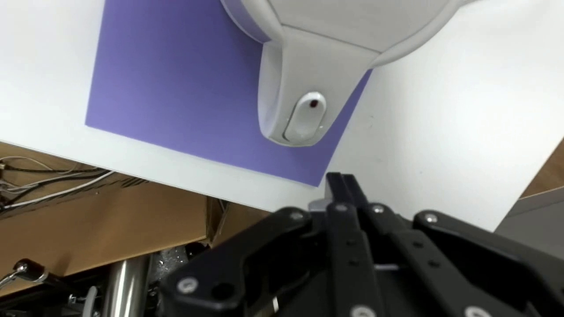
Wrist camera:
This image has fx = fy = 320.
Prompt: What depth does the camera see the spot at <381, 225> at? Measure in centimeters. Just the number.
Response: 11.6

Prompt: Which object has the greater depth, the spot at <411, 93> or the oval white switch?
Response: spot at <411, 93>

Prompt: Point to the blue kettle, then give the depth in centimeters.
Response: not in view

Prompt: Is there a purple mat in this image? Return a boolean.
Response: true

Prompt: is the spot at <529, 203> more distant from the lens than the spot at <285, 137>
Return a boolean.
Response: true

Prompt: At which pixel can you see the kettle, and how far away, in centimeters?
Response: <361, 19>, 14.5 cm

